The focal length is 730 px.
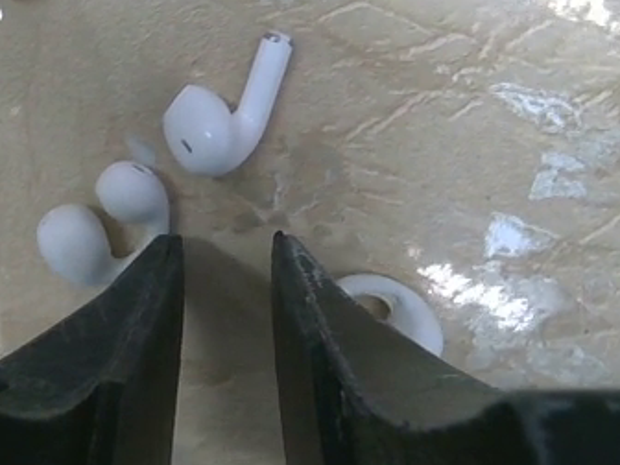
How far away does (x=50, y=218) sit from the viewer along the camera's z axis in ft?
0.490

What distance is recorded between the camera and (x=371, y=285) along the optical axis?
0.154 metres

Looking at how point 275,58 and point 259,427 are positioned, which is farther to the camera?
point 259,427

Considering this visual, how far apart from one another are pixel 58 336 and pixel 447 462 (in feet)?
0.197

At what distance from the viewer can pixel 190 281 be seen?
155mm

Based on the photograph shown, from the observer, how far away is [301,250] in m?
0.135

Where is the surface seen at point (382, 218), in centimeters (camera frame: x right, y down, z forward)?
(1.5, -0.3, 15.1)

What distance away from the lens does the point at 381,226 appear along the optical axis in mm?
152

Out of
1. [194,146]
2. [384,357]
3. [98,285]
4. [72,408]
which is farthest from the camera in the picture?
[98,285]

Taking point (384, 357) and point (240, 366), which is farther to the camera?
point (240, 366)

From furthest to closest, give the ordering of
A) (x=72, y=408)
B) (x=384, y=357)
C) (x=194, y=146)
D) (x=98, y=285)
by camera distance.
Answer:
(x=98, y=285)
(x=194, y=146)
(x=384, y=357)
(x=72, y=408)

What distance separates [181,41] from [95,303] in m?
0.062

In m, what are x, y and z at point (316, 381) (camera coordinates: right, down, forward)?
(0.000, 0.016, 0.081)

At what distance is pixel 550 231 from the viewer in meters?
0.152

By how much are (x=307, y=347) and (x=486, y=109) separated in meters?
0.075

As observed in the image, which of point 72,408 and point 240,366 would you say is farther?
point 240,366

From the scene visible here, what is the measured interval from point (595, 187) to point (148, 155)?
0.090 m

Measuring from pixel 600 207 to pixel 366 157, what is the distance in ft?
0.155

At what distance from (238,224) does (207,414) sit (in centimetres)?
4.5

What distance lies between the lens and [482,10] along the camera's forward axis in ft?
0.456

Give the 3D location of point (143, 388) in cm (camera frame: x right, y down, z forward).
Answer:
(-2.1, 1.9, 9.0)

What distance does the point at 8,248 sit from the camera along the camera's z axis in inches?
6.04

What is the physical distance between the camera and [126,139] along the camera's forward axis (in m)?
0.146
